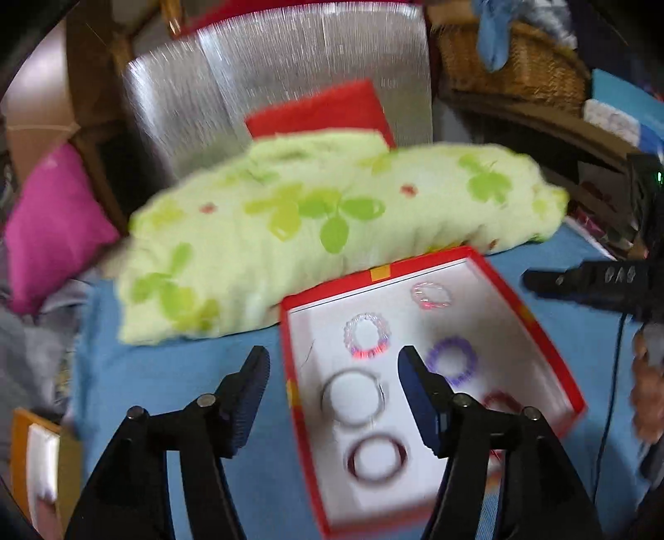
Locate the red-rimmed box with one point. Return JSON. Answer: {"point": [537, 331]}
How much further away from here is the surface at (508, 238) than the surface at (406, 495) (cm)? Return JSON. Answer: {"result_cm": 15.3}
